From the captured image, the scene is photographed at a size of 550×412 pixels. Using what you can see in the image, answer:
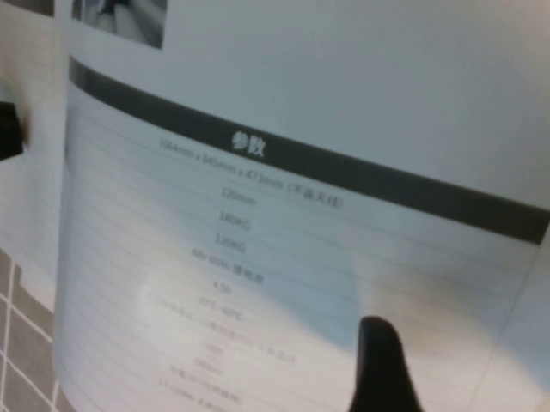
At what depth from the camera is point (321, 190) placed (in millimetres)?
149

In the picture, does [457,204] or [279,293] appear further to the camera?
[279,293]

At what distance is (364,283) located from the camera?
0.491 feet

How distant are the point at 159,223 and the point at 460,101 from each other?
0.335 ft

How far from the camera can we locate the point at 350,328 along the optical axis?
0.508ft

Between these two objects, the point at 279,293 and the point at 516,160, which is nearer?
the point at 516,160

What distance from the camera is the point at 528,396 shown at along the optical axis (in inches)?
5.56

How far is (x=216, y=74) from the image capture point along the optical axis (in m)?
0.157

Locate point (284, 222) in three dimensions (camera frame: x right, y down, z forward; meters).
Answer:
(0.003, 0.002, 0.156)

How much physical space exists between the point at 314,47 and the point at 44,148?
0.148 m

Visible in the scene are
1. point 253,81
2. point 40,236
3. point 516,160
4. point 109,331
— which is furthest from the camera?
point 40,236

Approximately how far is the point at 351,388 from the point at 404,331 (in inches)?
1.02

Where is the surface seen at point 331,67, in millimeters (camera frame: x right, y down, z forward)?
(16, -41, 142)

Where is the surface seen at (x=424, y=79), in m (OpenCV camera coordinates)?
(0.039, -0.035, 0.133)

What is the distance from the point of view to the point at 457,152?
0.437 feet

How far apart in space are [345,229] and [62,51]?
0.142 metres

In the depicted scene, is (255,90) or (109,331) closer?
(255,90)

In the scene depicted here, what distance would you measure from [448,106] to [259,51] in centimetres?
5.5

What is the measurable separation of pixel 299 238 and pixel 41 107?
0.466 feet

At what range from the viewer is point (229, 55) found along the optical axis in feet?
0.507

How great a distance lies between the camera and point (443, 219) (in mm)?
138

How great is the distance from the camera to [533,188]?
0.129 metres

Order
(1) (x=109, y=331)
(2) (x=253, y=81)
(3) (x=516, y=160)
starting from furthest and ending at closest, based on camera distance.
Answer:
(1) (x=109, y=331) → (2) (x=253, y=81) → (3) (x=516, y=160)
